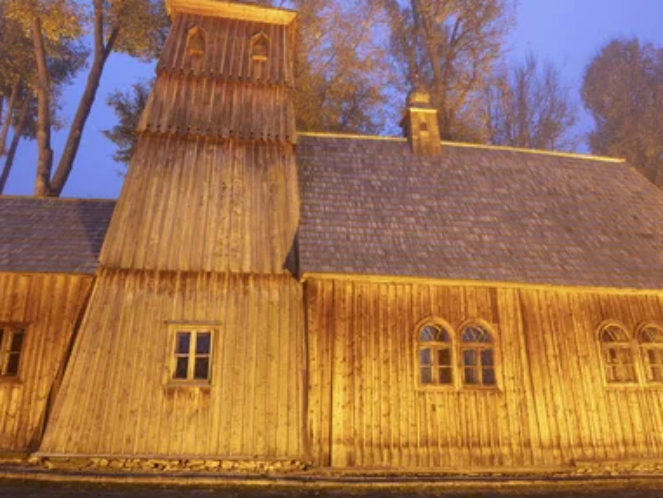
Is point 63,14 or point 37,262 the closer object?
point 37,262

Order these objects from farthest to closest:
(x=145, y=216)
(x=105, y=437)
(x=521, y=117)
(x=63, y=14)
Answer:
(x=521, y=117)
(x=63, y=14)
(x=145, y=216)
(x=105, y=437)

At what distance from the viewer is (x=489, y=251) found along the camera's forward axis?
12734 mm

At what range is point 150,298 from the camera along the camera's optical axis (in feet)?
36.7

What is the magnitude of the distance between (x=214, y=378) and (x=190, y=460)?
1.69 m

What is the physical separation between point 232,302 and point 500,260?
22.0ft

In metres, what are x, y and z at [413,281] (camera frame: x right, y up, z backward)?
(1.91, -0.76, -11.69)

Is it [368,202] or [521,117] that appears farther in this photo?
[521,117]

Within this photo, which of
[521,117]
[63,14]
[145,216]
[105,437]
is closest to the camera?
[105,437]

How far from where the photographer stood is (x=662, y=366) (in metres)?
12.7

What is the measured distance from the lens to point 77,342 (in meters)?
10.6

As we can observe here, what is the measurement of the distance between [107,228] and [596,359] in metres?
12.8

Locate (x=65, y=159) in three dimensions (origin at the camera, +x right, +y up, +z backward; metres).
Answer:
(-10.53, 3.54, -19.13)

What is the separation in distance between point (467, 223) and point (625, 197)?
6.52 meters

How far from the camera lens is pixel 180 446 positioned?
10101mm

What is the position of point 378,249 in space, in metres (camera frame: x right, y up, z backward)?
(1.13, -0.02, -12.09)

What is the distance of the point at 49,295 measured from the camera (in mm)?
11465

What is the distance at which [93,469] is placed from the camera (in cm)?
968

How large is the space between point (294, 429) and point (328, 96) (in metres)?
17.0

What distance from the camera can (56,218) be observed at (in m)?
13.2

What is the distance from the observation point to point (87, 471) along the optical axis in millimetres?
9542

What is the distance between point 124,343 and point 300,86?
600 inches
